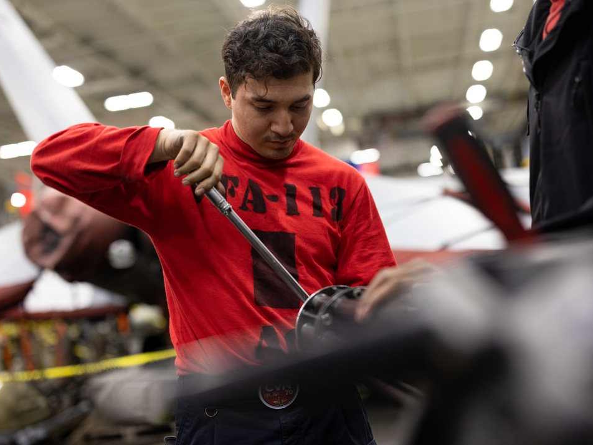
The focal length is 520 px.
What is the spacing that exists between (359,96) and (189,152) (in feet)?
44.0

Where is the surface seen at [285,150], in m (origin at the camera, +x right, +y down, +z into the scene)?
(-0.03, -0.17, 1.23)

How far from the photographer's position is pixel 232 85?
1.22 meters

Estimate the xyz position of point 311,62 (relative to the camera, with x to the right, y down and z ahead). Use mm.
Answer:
(34, -368, 1200)

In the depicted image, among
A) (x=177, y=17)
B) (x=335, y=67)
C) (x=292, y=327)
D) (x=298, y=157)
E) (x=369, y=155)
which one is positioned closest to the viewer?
(x=292, y=327)

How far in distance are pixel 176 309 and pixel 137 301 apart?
10.4 ft

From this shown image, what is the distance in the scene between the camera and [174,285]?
3.86ft

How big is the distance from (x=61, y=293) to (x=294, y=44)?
537 centimetres

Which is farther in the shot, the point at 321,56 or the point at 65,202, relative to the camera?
the point at 65,202

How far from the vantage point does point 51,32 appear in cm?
869

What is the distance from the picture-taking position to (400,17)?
379 inches

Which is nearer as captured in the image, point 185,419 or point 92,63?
point 185,419

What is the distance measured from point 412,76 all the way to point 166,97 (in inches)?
235

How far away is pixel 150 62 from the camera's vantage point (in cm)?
1051

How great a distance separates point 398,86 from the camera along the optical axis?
13542mm

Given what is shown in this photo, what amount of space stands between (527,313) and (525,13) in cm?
1099

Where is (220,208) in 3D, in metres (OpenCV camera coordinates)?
(-0.15, -0.03, 1.05)

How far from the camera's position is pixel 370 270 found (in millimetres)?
1218

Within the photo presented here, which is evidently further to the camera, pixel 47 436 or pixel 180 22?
pixel 180 22

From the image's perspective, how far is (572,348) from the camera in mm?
354

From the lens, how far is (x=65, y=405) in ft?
16.5

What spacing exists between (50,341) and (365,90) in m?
9.77

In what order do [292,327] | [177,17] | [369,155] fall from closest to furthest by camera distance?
[292,327], [177,17], [369,155]
